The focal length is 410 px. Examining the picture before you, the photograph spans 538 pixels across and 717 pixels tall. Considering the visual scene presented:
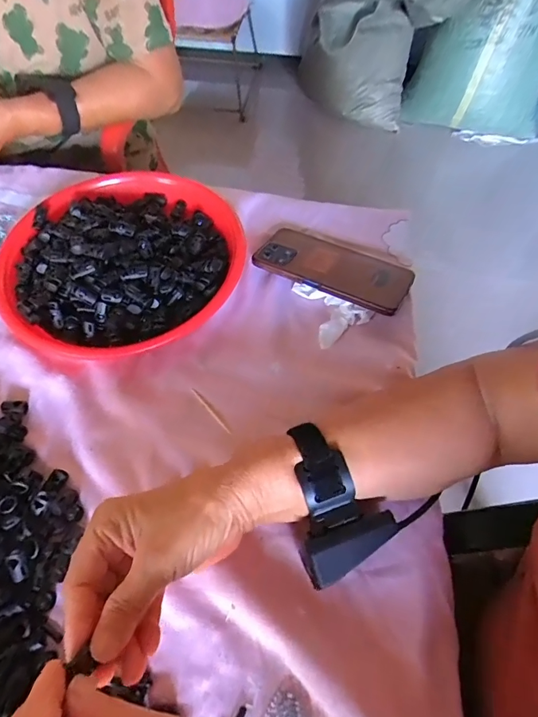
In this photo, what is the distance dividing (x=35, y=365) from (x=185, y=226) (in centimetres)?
21.8

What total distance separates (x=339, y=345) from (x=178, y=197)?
0.276 metres

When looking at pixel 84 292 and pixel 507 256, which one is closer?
pixel 84 292

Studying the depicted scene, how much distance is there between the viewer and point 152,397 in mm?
375

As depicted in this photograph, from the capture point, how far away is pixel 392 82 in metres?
1.341

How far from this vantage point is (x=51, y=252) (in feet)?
1.387

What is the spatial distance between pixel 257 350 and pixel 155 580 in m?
0.221

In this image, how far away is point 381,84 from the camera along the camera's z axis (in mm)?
1332

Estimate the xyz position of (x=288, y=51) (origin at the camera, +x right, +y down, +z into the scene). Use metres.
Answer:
(0.078, -1.216, 1.626)

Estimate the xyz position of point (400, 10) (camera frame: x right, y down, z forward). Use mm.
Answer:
(392, -1042, 1229)

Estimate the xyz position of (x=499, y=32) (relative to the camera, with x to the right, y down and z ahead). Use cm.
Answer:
(63.6, -90.0, 113.4)

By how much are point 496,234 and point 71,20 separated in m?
1.495

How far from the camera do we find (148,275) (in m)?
0.408

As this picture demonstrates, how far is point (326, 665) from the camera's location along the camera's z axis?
277 mm

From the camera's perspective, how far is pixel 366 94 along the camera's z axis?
135.3cm

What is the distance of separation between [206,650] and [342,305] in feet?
1.027

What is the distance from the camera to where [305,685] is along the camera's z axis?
272mm

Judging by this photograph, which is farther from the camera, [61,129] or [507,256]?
[507,256]

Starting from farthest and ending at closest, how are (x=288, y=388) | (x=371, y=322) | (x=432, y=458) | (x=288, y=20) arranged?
(x=288, y=20) → (x=371, y=322) → (x=288, y=388) → (x=432, y=458)

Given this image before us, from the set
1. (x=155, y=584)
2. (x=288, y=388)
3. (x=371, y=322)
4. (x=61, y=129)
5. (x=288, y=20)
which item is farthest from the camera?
(x=288, y=20)

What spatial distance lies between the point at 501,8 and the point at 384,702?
1.491 metres

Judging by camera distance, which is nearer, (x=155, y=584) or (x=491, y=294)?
(x=155, y=584)

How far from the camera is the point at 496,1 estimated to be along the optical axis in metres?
1.041
